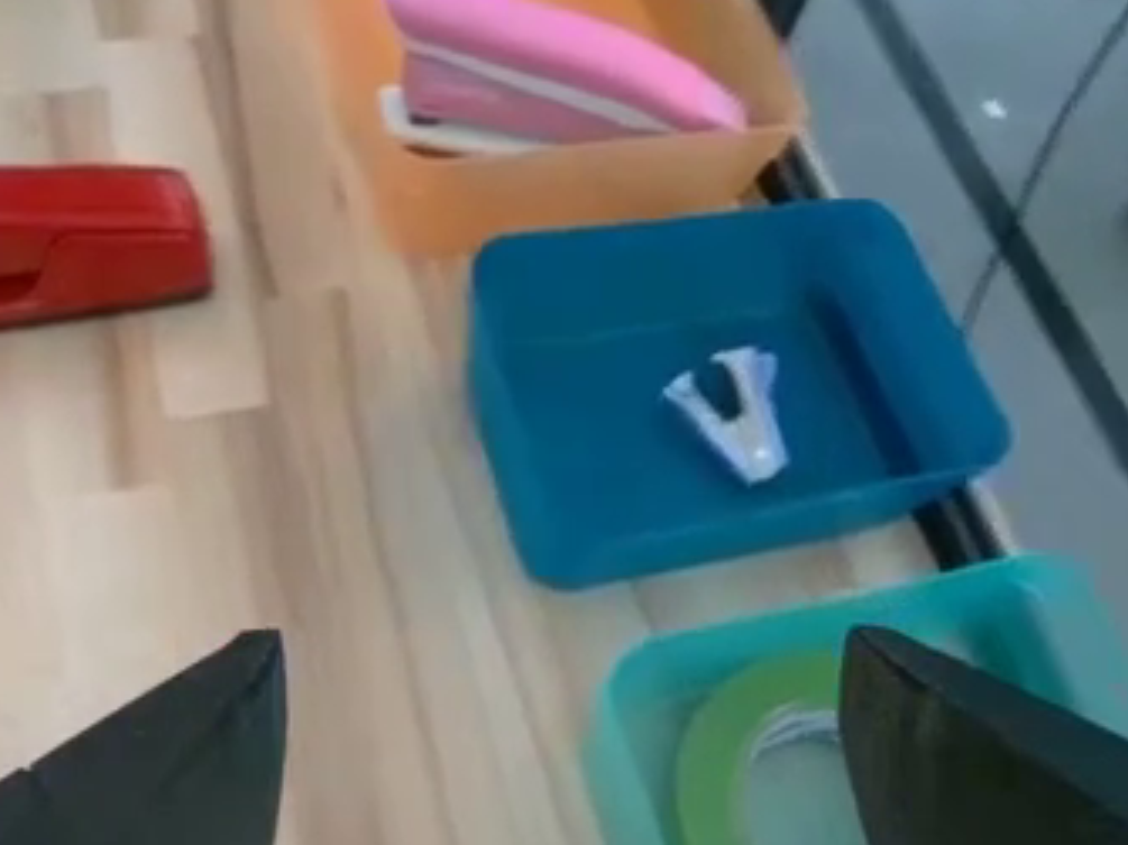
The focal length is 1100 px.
Q1. If the photo were flipped upside down, which of the green tape roll or the stapler remover would end up nearer the bottom edge?
A1. the stapler remover

Q2. If this photo were printed mirror-reversed across a two-page spread, which page would the green tape roll be on, right or left?
A2. left

